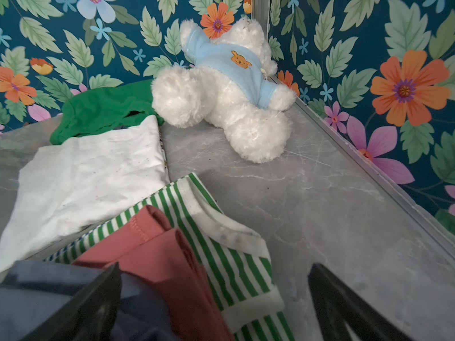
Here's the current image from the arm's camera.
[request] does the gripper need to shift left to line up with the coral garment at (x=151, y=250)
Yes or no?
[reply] Yes.
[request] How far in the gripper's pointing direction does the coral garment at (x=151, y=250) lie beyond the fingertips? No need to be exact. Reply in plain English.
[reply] Moving straight along its axis, the tool tip reaches the level of the coral garment at (x=151, y=250) after 3 centimetres.
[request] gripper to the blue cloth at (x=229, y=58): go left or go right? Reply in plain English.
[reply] Relative to my fingers, the blue cloth at (x=229, y=58) is on my right.
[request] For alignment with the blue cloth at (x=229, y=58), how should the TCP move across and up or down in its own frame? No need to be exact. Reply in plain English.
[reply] In the tool frame, pointing the fingers straight at the blue cloth at (x=229, y=58) calls for a shift of 3 centimetres right and 10 centimetres up.
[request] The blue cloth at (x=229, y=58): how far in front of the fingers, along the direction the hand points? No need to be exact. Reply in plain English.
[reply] Moving straight along its axis, the tool tip reaches the level of the blue cloth at (x=229, y=58) after 26 centimetres.
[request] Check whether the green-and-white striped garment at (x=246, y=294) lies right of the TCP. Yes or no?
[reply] Yes.
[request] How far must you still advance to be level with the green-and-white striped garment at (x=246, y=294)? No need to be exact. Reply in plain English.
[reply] The remaining forward travel before the fingers are even with the green-and-white striped garment at (x=246, y=294) is 2 centimetres.
